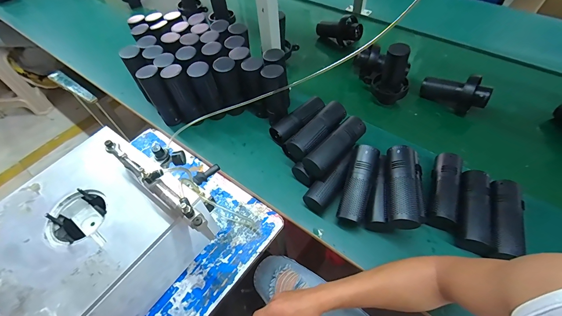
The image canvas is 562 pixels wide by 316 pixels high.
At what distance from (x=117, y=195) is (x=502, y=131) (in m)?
0.899

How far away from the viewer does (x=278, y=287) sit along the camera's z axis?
619mm

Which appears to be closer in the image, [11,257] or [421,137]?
[11,257]

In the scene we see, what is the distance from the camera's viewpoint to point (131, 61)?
27.96 inches

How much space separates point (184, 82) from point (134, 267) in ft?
1.418

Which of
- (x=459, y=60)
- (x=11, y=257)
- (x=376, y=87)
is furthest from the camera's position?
(x=459, y=60)

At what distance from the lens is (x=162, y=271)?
1.623ft

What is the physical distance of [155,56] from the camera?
2.276ft

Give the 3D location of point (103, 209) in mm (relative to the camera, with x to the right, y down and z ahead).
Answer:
(-317, 91, 478)

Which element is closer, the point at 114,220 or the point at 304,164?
the point at 114,220

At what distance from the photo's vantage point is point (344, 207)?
1.788 feet

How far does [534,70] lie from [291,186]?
85.6cm

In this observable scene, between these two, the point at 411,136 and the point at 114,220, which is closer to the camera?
the point at 114,220

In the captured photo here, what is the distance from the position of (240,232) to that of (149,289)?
19.8 centimetres

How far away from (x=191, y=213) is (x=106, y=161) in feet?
0.903

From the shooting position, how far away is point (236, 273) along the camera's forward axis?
0.543 meters

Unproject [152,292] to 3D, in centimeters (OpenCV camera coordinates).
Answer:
(-24.0, 25.1, 49.8)

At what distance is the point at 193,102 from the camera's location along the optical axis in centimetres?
70.7

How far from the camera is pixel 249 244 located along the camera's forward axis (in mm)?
576

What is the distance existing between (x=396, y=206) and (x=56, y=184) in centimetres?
64.2

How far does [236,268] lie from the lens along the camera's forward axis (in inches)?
21.65

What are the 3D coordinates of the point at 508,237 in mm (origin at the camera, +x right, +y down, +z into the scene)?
(414, 144, 486)

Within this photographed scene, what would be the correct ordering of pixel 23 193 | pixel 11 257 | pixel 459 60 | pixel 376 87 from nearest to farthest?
pixel 11 257
pixel 23 193
pixel 376 87
pixel 459 60
